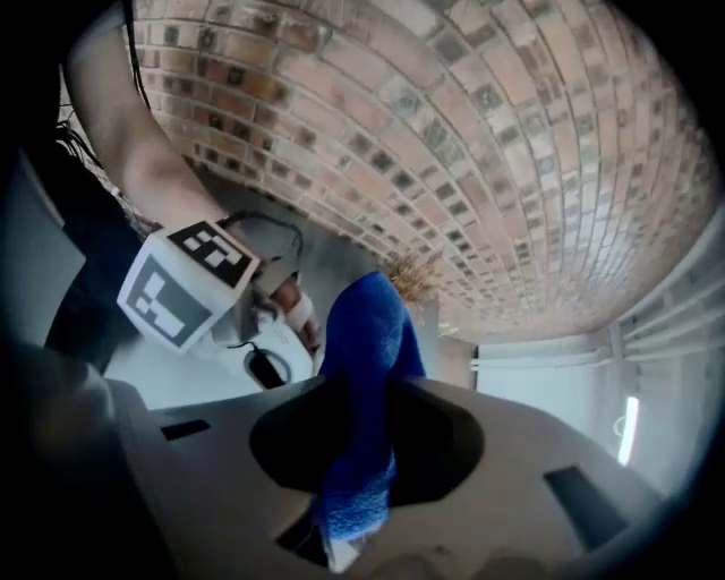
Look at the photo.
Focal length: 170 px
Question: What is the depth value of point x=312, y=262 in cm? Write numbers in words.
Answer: Fifty-two centimetres

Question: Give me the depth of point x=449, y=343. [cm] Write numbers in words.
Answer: Two hundred forty-one centimetres

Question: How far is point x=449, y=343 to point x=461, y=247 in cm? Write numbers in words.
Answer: Two hundred thirty-two centimetres

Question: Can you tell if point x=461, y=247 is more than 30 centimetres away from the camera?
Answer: Yes

